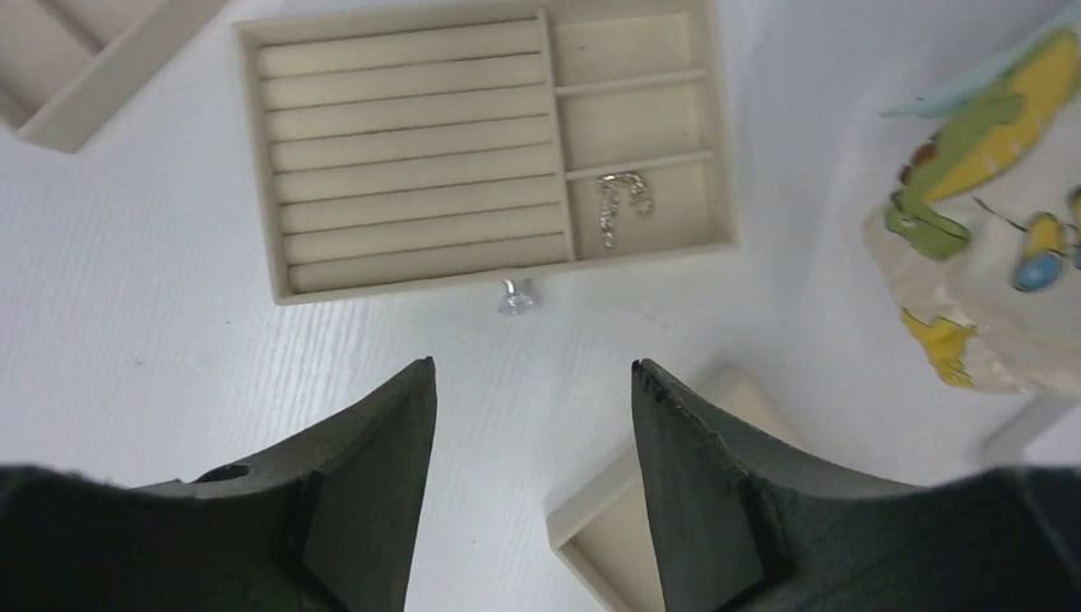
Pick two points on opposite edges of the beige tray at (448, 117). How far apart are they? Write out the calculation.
Actual span ≈ 22.8 cm
Edge pixels: (257, 164), (720, 110)
Span in the image = sqrt((720 - 257)^2 + (164 - 110)^2) = 466 px
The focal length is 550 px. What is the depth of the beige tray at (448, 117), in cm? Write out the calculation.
Distance = focal length * actual span / span in the image = 550 * 22.8 / 466 = 26.9 cm
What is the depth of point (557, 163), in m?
0.274
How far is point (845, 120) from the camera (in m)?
0.298
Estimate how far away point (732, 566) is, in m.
0.073
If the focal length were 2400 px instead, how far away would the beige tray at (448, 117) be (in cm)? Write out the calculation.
Distance = focal length * actual span / span in the image = 2400 * 22.8 / 466 = 117.4 cm
